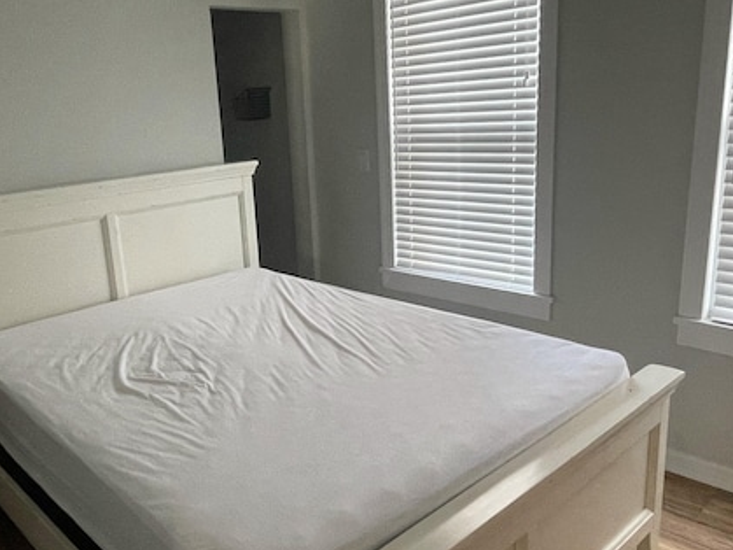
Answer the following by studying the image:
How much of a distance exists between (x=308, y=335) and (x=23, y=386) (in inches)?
37.4

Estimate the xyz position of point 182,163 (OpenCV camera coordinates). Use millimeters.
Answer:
(-912, -550, 3223)

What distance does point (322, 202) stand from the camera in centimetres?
388

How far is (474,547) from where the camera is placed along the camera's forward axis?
141cm

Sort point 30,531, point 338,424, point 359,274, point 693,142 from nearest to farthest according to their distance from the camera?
point 338,424
point 30,531
point 693,142
point 359,274

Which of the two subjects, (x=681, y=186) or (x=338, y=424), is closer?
(x=338, y=424)

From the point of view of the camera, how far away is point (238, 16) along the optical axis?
14.3ft

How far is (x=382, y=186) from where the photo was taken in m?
3.53

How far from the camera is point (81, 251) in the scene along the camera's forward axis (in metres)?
2.77

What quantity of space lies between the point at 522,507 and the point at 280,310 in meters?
1.39

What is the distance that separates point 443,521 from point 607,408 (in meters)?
0.73

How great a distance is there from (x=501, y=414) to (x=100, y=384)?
3.86ft

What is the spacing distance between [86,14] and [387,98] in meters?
1.47

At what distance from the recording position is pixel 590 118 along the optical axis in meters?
2.72

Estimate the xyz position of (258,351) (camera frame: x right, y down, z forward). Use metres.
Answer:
(-0.37, 0.26, 2.22)

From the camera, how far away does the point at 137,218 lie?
9.68 feet

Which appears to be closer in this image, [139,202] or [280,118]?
[139,202]

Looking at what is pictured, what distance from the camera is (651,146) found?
258cm

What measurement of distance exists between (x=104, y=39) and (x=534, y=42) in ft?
6.05

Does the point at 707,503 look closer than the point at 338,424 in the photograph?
No

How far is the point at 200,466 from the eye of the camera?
148cm

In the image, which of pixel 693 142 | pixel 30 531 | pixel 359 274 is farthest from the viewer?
pixel 359 274

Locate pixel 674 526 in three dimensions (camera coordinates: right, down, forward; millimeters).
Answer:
(1052, 865, 2390)
